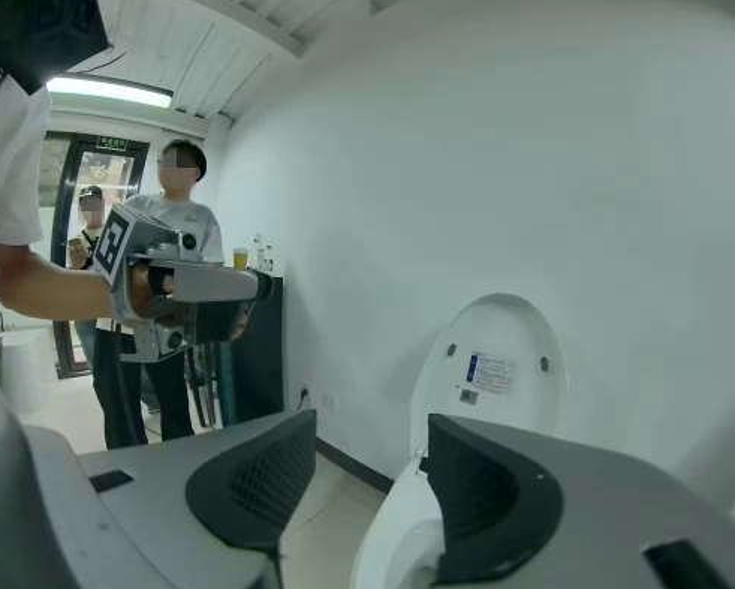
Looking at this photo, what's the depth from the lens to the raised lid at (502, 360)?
The raised lid at (502, 360) sits about 57.2 cm away.
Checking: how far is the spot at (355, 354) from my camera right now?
The camera is 99.2 cm from the spot at (355, 354).
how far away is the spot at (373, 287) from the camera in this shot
Estimated at 93.1 cm.
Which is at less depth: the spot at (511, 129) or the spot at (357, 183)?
The nearer one is the spot at (511, 129).
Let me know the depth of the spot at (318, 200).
Somewhere near 112.4 cm.
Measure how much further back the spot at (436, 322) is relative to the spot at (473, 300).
14.7 cm, approximately.
